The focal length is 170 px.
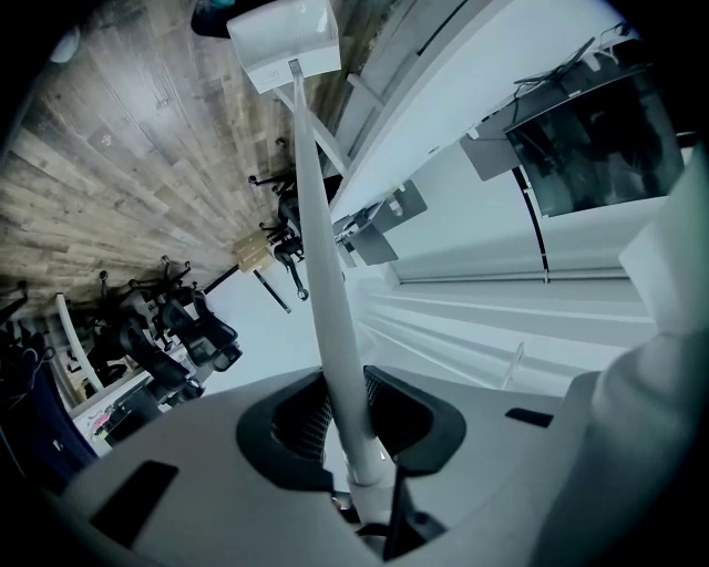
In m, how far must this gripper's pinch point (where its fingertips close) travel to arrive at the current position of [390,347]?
3.26

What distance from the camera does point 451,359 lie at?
1101 mm

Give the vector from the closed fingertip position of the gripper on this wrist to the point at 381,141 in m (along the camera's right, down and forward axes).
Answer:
(0.069, -0.425, 0.246)

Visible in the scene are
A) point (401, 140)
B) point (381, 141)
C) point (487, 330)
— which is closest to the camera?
point (381, 141)

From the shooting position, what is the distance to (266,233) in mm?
2258

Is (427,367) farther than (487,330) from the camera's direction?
Yes

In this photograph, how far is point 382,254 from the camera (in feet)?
4.02

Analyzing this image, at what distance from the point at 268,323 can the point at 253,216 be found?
71.51 inches

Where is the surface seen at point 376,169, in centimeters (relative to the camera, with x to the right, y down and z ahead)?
(9.0, -42.2, 55.0)

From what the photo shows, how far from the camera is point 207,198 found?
94.1cm

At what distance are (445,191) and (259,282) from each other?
287.8 centimetres

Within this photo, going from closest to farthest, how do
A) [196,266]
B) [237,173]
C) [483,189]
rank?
[483,189]
[237,173]
[196,266]

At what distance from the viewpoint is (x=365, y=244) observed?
4.384 feet

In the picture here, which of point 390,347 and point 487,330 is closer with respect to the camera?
point 487,330

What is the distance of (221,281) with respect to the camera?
2448 mm

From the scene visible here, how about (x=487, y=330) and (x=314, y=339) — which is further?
(x=314, y=339)

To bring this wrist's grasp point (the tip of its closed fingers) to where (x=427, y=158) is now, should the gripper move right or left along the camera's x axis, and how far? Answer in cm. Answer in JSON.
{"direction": "right", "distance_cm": 40.5}

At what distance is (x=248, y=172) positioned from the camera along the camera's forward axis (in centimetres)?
102.5

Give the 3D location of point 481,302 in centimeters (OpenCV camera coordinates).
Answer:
(105.0, 16.2, 115.6)

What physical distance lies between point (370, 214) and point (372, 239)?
248mm

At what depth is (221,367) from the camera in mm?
1119

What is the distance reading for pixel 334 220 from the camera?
3.295ft

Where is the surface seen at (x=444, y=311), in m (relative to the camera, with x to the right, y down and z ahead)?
(0.945, 0.294, 1.564)

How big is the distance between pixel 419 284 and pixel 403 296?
0.956 ft

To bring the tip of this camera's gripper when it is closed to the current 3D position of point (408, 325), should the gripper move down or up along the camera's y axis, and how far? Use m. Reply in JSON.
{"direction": "down", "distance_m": 0.430}

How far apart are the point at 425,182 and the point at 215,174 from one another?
1520mm

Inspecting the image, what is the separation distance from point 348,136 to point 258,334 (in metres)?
3.09
